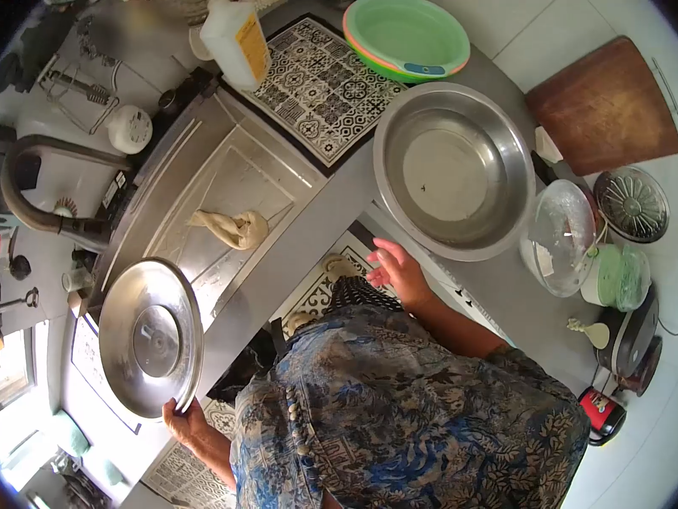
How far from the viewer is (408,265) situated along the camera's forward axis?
0.413 metres

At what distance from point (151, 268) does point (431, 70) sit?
2.199 feet

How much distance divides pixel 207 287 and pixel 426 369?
0.690m

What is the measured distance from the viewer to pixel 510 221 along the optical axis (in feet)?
1.469

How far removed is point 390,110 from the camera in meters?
0.407

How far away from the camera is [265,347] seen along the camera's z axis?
59.0 centimetres

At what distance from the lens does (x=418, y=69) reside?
37.9 cm

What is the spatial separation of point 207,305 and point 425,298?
24.88 inches

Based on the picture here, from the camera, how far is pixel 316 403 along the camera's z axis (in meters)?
0.220

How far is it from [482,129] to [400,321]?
1.517 feet

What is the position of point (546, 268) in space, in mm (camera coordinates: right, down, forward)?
(523, 31, 505)

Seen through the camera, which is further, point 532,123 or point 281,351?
point 532,123

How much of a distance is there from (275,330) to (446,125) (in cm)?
54.8

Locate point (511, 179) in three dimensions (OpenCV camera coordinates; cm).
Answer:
(36.9, -16.3, 45.7)

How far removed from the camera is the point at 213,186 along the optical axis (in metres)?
0.694

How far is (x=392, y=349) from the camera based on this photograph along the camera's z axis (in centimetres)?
26.6

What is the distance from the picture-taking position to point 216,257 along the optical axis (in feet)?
2.405

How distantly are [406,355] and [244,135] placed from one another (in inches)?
28.13

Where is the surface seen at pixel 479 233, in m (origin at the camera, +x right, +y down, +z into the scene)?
(0.293, -0.046, 0.489)
